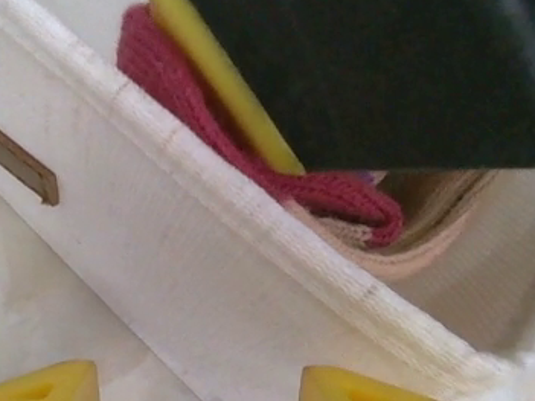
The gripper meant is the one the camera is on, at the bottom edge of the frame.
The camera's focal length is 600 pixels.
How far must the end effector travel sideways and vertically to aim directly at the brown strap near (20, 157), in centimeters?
left: 3.6 centimeters; up: 2.3 centimeters
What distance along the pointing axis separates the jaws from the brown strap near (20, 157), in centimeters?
3.9 centimeters
